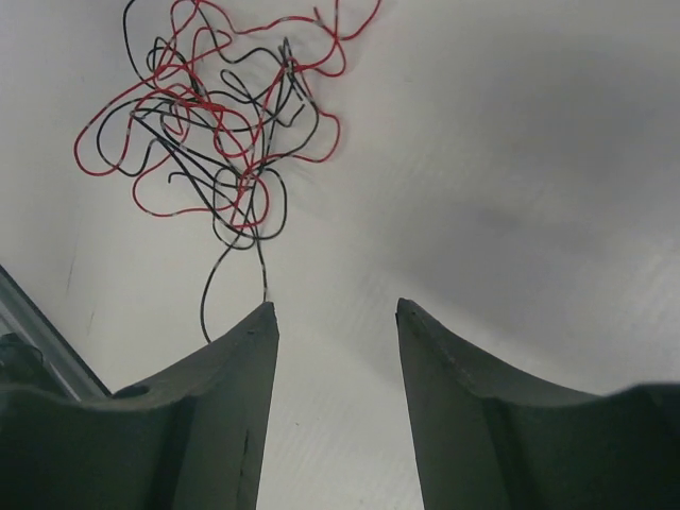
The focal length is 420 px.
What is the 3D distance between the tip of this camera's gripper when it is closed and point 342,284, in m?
0.07

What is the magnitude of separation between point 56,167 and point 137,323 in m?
0.16

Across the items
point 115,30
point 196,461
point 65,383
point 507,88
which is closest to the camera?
point 196,461

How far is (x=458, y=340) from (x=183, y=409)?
0.07 m

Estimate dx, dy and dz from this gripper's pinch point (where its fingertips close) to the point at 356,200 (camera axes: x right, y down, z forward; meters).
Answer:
(0.009, -0.048, 0.057)

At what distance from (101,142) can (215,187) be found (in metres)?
0.13

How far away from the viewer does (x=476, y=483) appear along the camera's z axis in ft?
0.22

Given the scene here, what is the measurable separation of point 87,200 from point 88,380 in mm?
156

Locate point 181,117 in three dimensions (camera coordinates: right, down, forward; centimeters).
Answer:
(-10.3, -9.2, 26.4)

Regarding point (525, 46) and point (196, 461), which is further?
point (525, 46)

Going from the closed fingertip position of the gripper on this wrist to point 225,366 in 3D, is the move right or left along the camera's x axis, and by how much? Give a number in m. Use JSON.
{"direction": "left", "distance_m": 0.023}

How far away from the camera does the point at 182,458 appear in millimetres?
60

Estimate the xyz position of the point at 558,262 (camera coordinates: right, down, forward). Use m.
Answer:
(0.086, 0.001, 0.164)

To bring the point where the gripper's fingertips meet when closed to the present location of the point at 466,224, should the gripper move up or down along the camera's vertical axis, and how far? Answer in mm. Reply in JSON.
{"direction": "up", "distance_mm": 33}

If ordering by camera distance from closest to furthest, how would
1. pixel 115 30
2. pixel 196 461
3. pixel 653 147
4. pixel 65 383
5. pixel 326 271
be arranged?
pixel 196 461
pixel 653 147
pixel 326 271
pixel 115 30
pixel 65 383

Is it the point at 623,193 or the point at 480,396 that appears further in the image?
the point at 623,193

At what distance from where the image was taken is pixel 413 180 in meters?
0.19

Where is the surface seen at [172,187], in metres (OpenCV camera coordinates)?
(-0.112, -0.049, 0.275)

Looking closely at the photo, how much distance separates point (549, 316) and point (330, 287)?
10.5 cm

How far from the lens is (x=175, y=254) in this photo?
11.06 inches

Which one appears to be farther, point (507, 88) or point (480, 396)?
point (507, 88)

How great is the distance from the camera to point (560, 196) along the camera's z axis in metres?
0.16

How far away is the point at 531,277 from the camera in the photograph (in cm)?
17.0

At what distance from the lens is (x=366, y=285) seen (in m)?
0.21

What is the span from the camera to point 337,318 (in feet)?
0.72

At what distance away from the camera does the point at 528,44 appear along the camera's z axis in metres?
0.16

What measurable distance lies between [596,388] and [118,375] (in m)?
0.33
